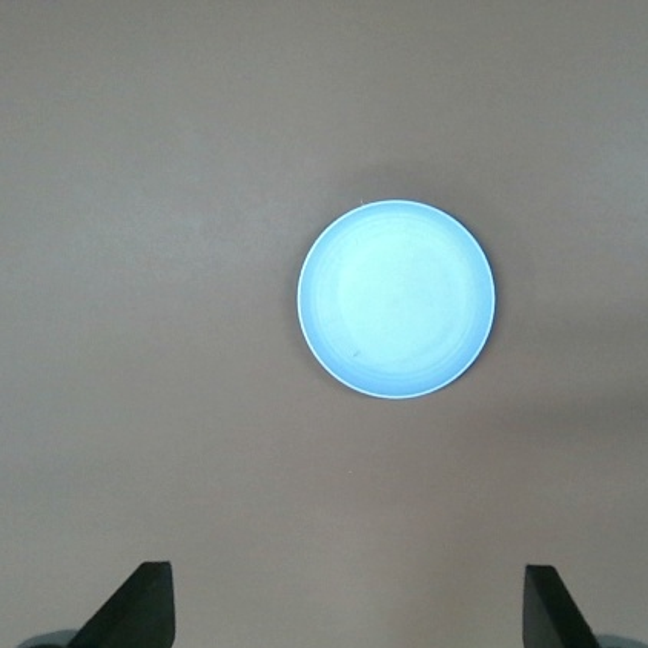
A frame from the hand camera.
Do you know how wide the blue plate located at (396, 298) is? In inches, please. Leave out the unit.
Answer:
7.8
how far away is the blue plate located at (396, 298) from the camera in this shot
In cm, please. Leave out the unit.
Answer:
61.5
